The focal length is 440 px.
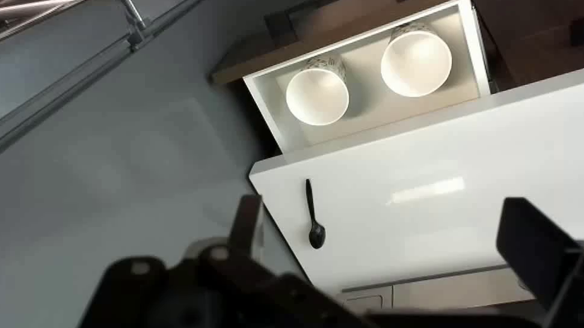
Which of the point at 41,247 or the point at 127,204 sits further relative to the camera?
the point at 127,204

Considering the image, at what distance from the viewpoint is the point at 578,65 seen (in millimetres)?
552

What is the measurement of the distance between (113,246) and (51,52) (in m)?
0.189

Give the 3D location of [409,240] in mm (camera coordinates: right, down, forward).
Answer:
(182, 119, 683)

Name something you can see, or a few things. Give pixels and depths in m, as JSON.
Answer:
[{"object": "black spoon", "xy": [317, 233], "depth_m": 0.702}]

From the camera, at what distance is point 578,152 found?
1.812 ft

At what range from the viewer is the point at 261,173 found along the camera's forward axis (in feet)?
2.197

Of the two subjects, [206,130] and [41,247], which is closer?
[41,247]

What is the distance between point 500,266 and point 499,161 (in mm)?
193

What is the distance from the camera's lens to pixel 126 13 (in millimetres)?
527

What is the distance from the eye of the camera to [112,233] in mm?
425

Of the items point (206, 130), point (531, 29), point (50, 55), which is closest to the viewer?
point (50, 55)

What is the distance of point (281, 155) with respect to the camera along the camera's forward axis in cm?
68.8

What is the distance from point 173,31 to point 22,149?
0.302 meters

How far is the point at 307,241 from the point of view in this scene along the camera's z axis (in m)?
0.727

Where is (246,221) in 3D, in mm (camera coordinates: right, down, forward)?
(-14, 18, 135)

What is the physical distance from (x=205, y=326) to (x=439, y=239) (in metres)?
0.613

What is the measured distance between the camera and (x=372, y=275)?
0.742 metres
